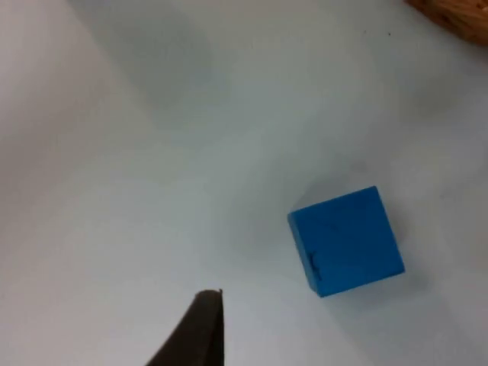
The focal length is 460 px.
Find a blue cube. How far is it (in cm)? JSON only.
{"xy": [345, 238], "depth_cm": 25.3}
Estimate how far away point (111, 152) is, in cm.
30.8
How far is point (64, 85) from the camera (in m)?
0.313
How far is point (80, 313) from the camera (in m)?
0.298
